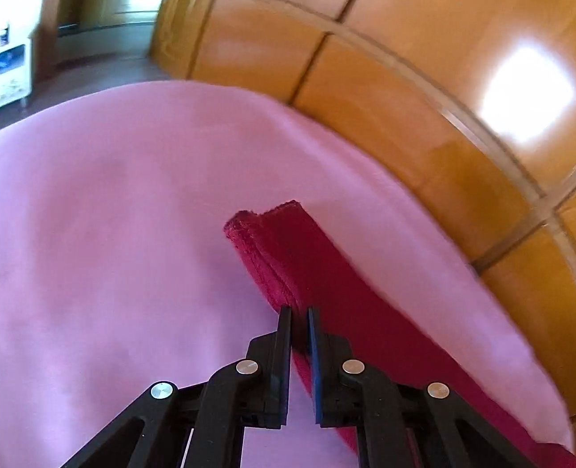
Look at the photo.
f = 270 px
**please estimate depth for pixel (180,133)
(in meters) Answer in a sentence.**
In this image, the depth of pixel (180,133) is roughly 0.245 m.

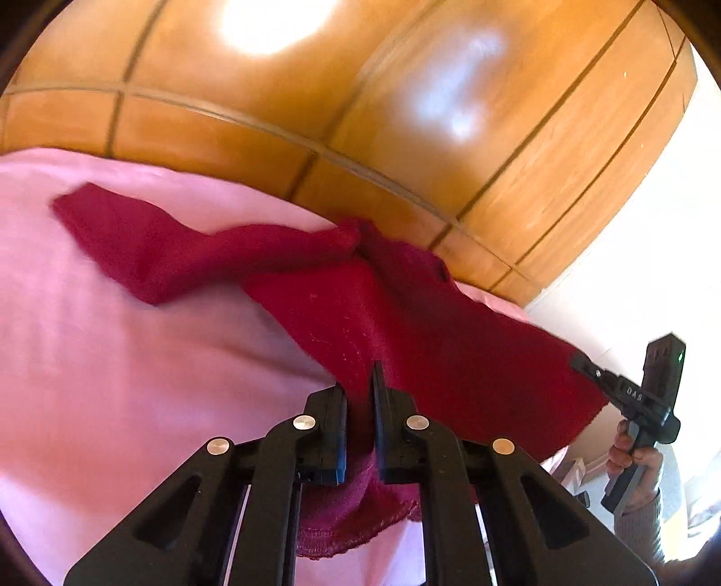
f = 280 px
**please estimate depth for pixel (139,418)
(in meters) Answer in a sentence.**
In this image, the depth of pixel (139,418) is roughly 0.189 m.

